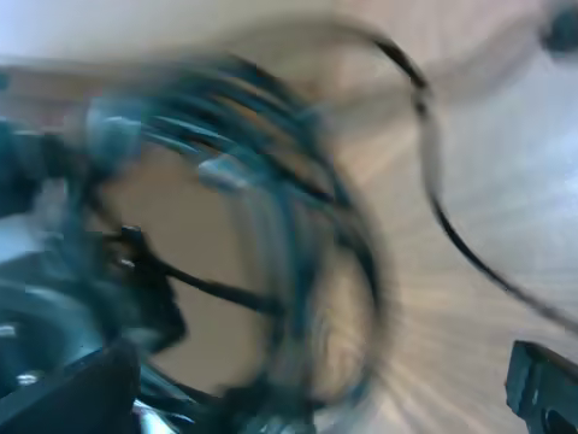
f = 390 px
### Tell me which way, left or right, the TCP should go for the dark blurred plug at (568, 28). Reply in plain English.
Right.

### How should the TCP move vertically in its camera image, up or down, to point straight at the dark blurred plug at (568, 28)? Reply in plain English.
Up in the wrist-cam view.

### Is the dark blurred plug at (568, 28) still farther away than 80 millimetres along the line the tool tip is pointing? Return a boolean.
true

